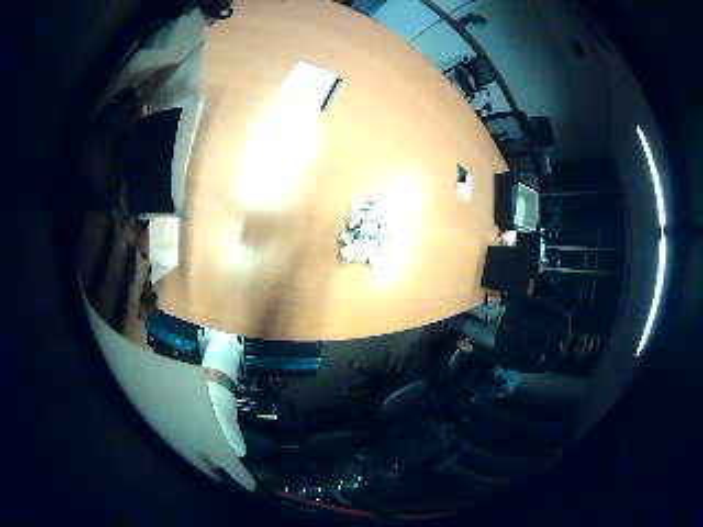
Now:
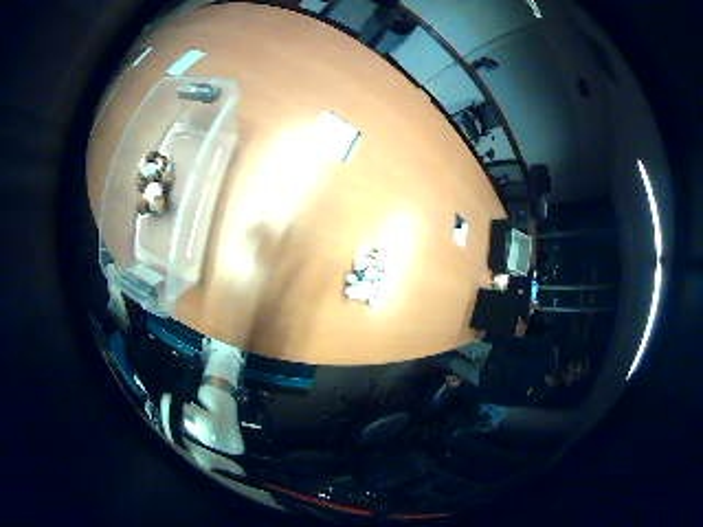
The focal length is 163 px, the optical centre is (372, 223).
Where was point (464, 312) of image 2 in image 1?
[474, 272]
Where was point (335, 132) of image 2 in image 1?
[310, 79]
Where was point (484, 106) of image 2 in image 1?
[476, 61]
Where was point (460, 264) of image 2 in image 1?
[467, 219]
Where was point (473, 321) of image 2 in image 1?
[484, 281]
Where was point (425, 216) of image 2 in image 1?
[425, 166]
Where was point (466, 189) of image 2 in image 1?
[467, 140]
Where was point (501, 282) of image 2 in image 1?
[510, 238]
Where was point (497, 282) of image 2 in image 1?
[505, 238]
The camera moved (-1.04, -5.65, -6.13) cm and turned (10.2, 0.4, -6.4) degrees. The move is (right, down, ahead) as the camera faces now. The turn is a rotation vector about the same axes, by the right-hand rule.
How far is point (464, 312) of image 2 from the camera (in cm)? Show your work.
In image 1: (474, 272)
Lens distortion: too large to triangulate
Depth by eye ≈ 85.0 cm
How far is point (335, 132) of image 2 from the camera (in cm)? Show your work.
In image 1: (310, 79)
Lens distortion: too large to triangulate
Depth by eye ≈ 49.7 cm
